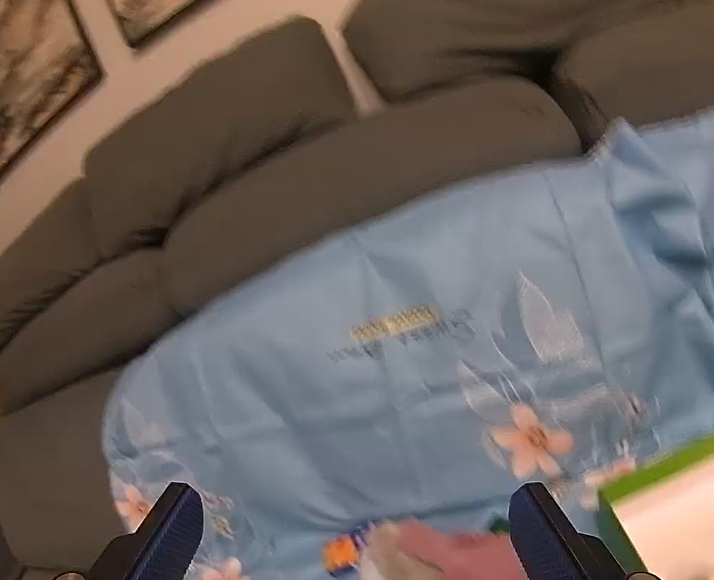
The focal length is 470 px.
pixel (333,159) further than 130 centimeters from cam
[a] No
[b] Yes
a
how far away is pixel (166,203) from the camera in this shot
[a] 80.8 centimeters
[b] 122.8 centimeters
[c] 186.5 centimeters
a
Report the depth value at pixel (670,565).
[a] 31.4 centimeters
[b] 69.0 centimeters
a
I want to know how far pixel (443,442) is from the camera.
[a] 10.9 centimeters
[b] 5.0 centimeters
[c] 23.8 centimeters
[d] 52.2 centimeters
d
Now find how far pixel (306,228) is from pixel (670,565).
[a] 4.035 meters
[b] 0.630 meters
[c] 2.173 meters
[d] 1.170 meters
b
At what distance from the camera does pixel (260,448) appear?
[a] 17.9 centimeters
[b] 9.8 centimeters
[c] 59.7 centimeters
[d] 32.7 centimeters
c
